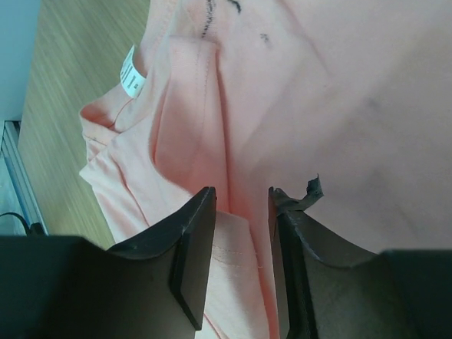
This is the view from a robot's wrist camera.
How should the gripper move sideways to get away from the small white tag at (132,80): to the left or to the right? right
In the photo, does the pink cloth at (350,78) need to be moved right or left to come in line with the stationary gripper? left
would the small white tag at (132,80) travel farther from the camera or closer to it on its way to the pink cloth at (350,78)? closer
